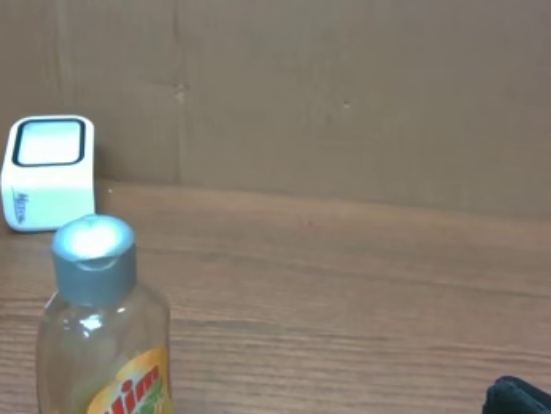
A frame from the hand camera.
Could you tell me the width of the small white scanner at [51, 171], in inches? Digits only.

3.5

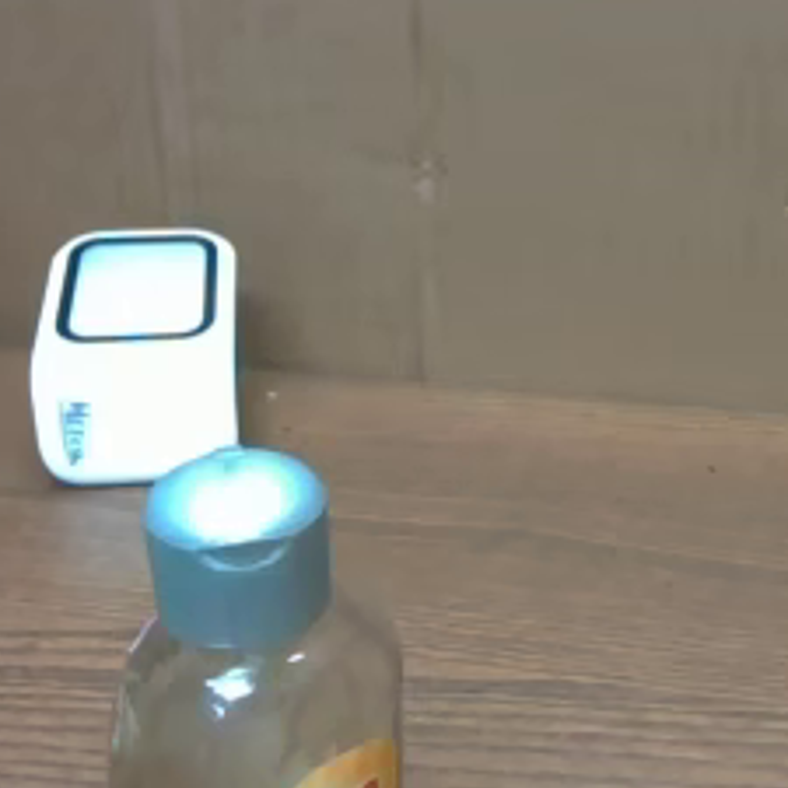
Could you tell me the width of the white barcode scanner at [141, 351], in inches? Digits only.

3.5

